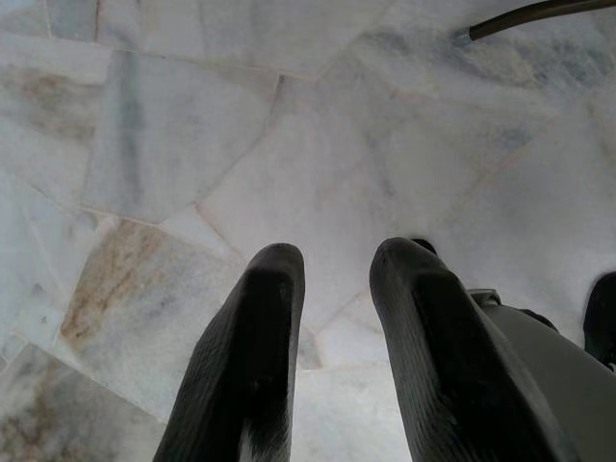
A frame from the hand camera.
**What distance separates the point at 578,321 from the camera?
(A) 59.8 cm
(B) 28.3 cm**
A

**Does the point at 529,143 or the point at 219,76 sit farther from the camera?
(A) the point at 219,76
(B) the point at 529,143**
A

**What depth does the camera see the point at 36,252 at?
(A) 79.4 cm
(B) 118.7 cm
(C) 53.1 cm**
A

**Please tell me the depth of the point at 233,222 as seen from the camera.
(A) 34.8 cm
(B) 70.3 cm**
B

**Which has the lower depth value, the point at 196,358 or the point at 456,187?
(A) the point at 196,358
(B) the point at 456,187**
A

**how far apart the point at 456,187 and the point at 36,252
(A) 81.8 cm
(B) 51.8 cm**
A

